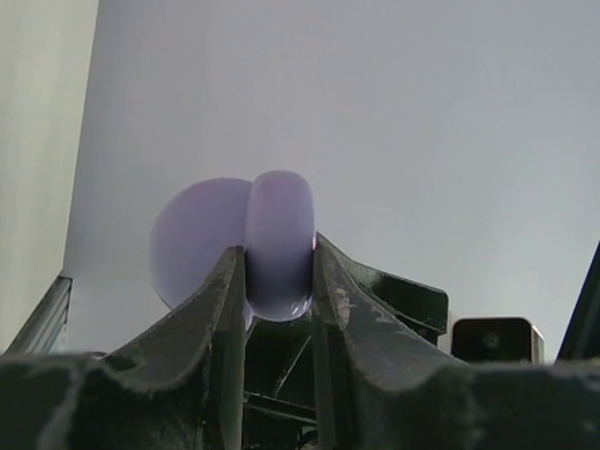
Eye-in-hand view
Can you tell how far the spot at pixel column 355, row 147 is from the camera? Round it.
The depth is 84 cm.
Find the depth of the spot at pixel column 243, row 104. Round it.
Its depth is about 79 cm.
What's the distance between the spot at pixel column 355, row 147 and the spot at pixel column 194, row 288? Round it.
Estimated: 71 cm.
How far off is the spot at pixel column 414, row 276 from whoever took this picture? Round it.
About 94 cm.
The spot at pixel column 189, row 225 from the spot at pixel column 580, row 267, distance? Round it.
Approximately 101 cm.
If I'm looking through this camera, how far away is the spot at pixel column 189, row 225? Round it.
The depth is 16 cm.
